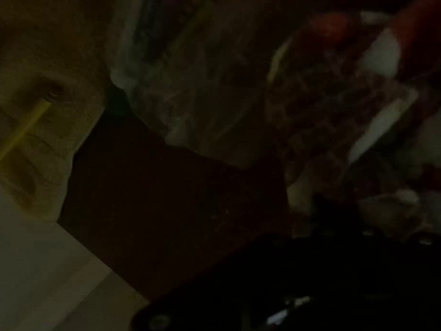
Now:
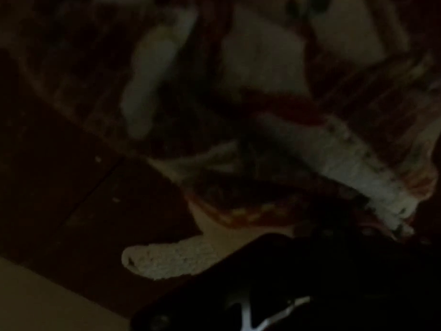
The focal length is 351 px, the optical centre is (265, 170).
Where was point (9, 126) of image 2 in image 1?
[211, 219]
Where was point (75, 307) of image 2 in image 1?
out of view
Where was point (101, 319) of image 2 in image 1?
out of view
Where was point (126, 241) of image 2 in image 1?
hidden
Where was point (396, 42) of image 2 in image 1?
out of view
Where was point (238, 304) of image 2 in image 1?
on the gripper
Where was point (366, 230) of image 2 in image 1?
on the gripper
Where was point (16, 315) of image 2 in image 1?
out of view
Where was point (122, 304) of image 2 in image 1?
out of view
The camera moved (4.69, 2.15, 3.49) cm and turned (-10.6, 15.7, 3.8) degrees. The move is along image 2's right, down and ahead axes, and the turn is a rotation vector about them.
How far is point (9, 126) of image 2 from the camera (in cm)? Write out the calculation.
In image 1: (211, 219)
Lens distortion: small
Without the rotation = (211, 219) rotated by (10.6, -15.7, -3.8) degrees = (108, 162)
Shift in x = 108 − 9 = 99 px
Pixels from centre = 108 − 265 = -157 px
Depth = (focal length × move right − pixels from centre × move ahead) ÷ shift = (351 × 4.69 − (-157) × 3.49) ÷ 99 = (1646.19 − (-547.93)) ÷ 99 = 2194.12 ÷ 99 = 22.2 cm
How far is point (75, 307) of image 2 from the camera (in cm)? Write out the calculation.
In image 1: out of view, so can't triangulate
Estimated depth ≈ 145.5 cm
